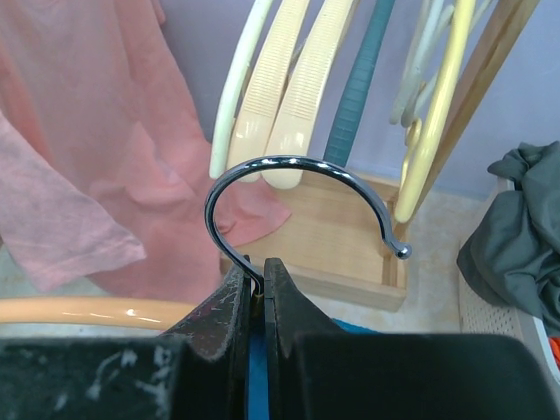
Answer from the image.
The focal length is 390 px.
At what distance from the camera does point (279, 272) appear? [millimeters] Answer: Approx. 127 mm.
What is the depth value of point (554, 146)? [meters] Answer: Approx. 0.533 m.
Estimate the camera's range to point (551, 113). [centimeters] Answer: Approx. 65.8 cm.
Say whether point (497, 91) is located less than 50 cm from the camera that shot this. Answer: No.
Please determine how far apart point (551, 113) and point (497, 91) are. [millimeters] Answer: Approx. 101 mm.
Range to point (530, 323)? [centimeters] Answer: Approx. 41.3 cm.
